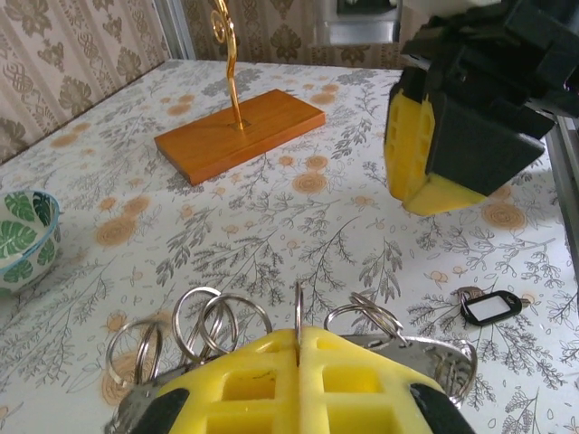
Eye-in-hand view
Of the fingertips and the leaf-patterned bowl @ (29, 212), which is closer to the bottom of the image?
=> The fingertips
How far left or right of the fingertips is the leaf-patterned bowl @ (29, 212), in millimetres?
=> 273 mm left
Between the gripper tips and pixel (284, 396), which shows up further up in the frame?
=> The gripper tips
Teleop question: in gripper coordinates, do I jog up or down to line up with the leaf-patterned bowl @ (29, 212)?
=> Down
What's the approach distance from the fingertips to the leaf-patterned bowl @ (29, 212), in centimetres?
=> Approx. 25.4 cm
